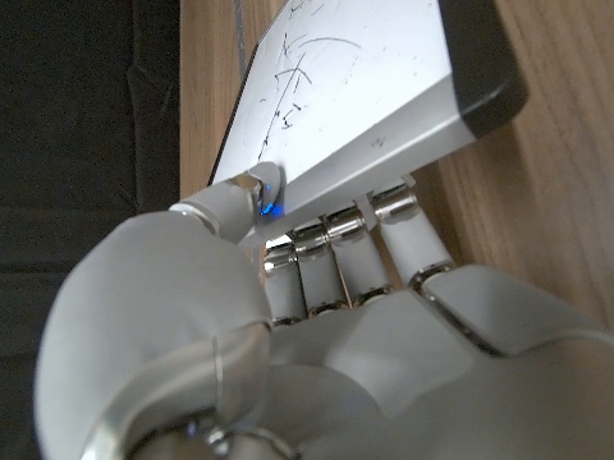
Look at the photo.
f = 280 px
When the surface at (508, 205) and the surface at (357, 116) are compared by distance to the camera, the closer is the surface at (357, 116).
Taking depth into account, the surface at (79, 137) and the surface at (586, 42) are 632 mm apart.
The actual distance between the surface at (357, 116) and the surface at (28, 226) is close to 526 mm.
In this photo, of the surface at (586, 42) and the surface at (28, 226), the more distant one is the surface at (28, 226).
